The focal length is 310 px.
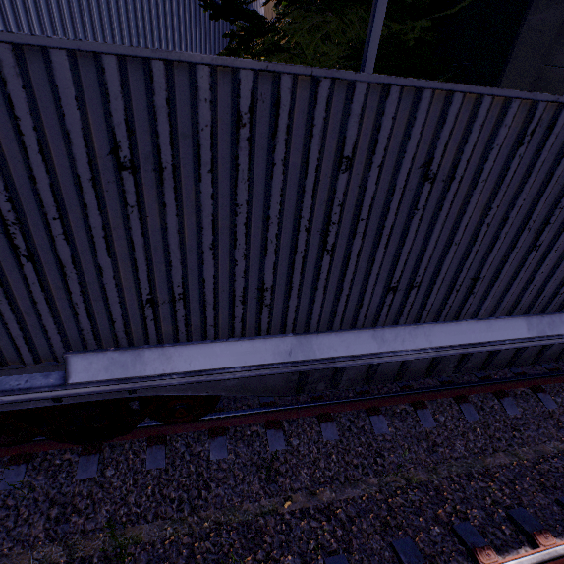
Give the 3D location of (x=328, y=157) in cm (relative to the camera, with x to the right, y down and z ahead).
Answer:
(37, -100, 260)

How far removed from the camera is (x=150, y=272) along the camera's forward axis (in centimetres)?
270

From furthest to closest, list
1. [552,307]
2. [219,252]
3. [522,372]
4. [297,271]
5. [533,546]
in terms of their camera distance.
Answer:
[522,372] > [552,307] > [533,546] > [297,271] > [219,252]

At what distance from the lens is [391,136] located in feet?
8.68

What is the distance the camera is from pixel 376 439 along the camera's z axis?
4.41 meters

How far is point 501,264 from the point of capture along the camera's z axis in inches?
146

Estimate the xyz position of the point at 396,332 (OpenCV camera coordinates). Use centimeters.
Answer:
(134, 60, 376)

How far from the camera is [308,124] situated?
2.42 meters

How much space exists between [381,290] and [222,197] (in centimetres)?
199

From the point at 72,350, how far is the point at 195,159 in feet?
7.08

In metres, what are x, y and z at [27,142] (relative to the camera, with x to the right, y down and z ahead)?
(-1.67, -0.91, 2.02)

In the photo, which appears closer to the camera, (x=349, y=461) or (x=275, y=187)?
(x=275, y=187)

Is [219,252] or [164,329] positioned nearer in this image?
[219,252]

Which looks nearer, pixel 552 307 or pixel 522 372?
pixel 552 307

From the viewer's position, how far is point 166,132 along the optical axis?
2191 mm

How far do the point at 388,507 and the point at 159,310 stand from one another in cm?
352

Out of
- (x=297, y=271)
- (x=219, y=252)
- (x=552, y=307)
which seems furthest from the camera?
(x=552, y=307)

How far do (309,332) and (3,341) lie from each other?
291 cm

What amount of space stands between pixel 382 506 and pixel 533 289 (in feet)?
10.7

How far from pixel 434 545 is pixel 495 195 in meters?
3.72

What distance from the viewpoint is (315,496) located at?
12.3 ft

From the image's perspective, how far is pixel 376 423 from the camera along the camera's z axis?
4.57 m

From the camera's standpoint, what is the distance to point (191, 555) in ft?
10.1
